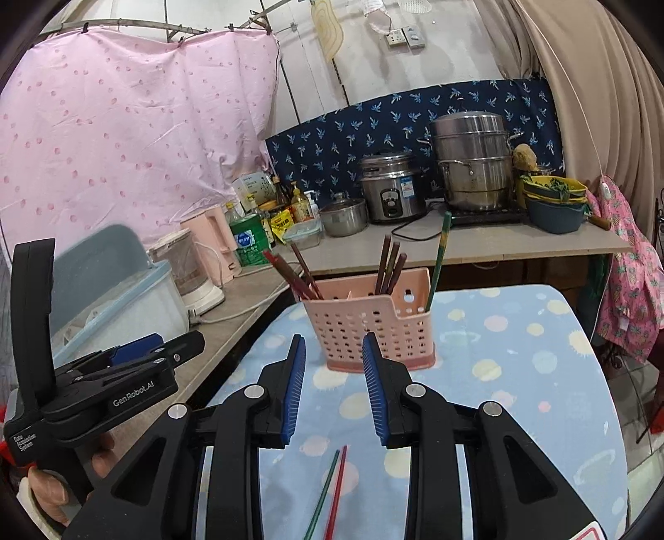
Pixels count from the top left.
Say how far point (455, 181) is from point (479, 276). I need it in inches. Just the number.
12.0
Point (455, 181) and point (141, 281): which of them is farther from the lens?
point (455, 181)
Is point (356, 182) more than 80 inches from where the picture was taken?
no
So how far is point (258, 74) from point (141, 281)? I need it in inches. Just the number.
46.5
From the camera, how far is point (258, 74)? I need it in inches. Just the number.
37.3
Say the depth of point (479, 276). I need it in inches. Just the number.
26.7
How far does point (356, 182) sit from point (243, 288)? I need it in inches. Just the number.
30.9
